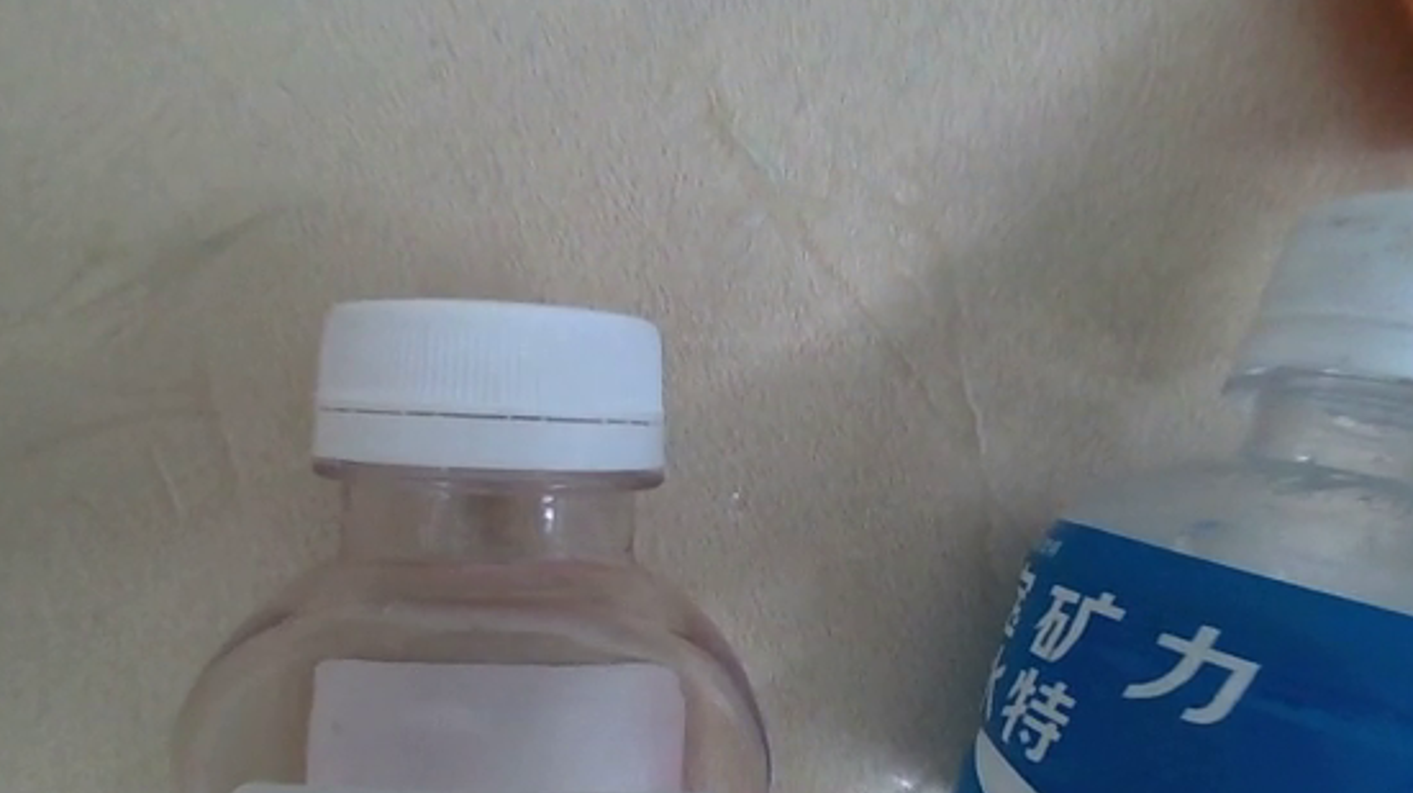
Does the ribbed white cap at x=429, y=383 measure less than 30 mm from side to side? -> yes
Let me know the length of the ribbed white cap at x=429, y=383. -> 3.6 cm
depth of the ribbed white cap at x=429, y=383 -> 9.8 cm
